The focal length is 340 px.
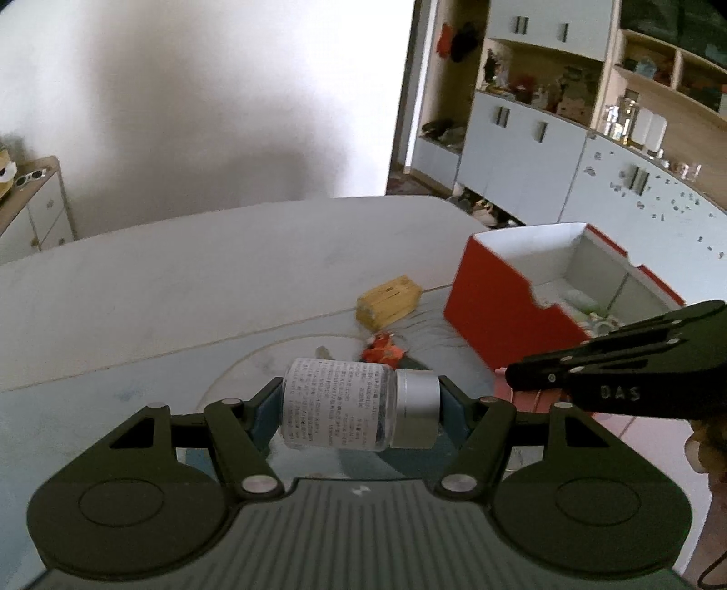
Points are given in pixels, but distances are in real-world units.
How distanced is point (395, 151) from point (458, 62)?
0.996m

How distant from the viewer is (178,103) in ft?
2.437

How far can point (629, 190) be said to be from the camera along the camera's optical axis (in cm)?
125.7

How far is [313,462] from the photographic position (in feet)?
0.720

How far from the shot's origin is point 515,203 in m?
1.970

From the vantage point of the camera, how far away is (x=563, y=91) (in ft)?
5.218

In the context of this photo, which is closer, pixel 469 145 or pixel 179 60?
pixel 179 60

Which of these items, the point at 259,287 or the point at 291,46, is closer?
the point at 259,287

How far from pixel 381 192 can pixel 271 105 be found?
59.7 cm

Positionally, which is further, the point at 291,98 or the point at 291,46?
the point at 291,98

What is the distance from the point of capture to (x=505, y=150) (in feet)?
6.266

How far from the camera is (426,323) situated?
357 mm

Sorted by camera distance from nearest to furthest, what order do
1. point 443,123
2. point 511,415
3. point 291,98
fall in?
point 511,415 → point 291,98 → point 443,123

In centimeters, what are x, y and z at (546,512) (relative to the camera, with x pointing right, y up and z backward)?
(3.3, -3.9, -4.6)

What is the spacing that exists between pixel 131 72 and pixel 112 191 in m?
0.368

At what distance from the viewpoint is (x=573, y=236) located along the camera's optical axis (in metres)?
0.417

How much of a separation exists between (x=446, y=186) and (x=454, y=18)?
1.491 meters

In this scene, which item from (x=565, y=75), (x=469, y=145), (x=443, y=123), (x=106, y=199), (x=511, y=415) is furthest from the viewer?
(x=443, y=123)

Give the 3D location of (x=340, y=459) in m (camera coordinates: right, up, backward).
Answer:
(-0.017, -0.116, -0.224)

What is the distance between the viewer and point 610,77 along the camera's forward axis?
113.8 cm

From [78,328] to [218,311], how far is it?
0.168m

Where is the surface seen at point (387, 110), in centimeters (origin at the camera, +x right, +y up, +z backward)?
(8.5, 70.8, -112.1)

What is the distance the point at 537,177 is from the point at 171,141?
1.899m
